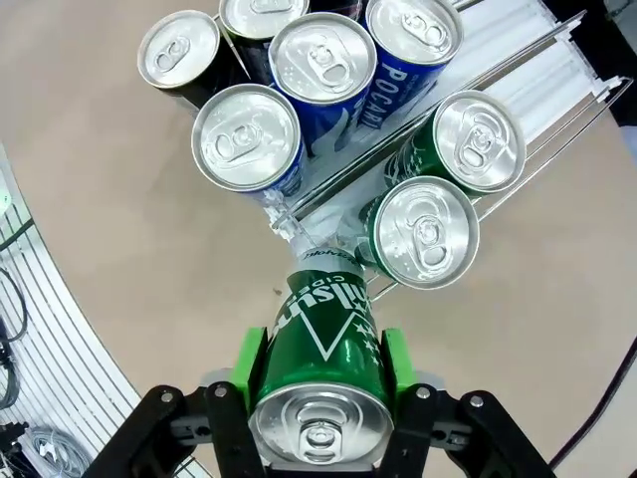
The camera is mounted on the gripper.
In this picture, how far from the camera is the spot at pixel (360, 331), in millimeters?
126 mm.

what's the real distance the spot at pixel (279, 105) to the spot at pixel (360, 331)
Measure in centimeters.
10 cm.

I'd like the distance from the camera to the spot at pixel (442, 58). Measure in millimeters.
156 mm.

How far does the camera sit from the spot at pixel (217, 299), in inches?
12 in.

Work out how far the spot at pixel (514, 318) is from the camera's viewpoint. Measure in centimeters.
30 cm.

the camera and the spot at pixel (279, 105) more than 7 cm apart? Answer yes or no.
Yes.

